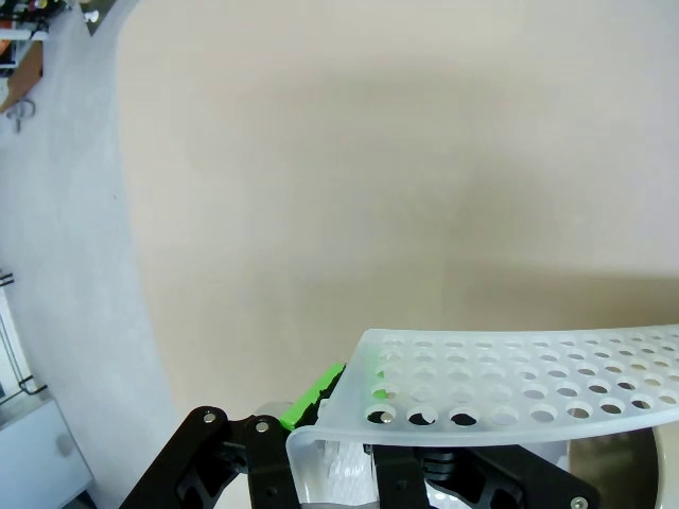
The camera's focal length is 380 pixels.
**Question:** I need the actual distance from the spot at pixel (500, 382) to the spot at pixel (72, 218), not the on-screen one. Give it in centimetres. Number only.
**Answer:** 220.4

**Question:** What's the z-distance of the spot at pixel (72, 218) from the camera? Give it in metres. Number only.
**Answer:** 1.716

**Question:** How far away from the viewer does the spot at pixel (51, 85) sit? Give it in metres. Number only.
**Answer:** 1.558

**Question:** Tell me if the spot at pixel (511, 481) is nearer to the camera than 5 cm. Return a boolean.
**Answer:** false

